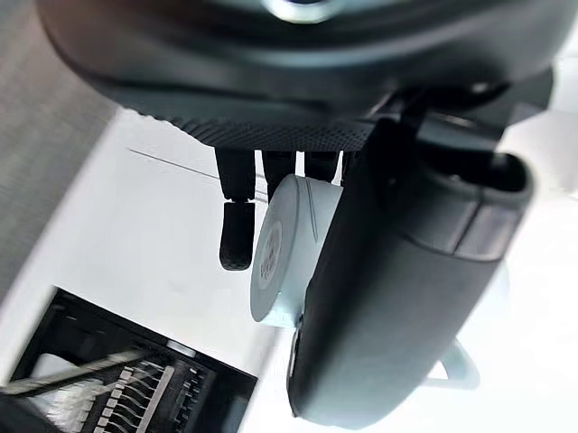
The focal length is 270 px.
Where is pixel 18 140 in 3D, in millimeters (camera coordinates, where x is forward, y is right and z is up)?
(614, -662, 210)

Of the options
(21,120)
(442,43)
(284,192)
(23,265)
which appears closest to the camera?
(442,43)

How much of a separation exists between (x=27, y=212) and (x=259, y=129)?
36.04 inches

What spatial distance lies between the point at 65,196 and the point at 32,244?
0.500 ft

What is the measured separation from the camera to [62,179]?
0.740 metres

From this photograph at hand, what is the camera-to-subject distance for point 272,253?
0.110 m

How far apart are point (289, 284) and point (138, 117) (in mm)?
953

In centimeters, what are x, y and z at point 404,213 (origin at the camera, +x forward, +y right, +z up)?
(3.9, 1.5, 0.2)

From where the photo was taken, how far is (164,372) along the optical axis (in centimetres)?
62.3

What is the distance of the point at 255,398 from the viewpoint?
566 mm

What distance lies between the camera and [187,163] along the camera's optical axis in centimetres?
75.2

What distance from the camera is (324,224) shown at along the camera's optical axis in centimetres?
9.6

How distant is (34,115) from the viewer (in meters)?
0.628

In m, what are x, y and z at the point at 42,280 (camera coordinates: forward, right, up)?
(0.730, -0.710, -0.140)

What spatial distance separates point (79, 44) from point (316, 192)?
2.92 inches

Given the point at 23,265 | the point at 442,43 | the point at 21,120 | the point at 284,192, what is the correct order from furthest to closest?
the point at 23,265 > the point at 21,120 > the point at 284,192 > the point at 442,43

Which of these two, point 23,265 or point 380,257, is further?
point 23,265

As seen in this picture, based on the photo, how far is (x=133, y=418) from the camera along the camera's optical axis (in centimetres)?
60.6

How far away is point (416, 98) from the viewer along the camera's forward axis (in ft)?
0.144

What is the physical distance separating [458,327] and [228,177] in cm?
10.8

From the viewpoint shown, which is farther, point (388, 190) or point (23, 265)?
point (23, 265)

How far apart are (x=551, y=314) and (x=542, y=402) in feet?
0.676
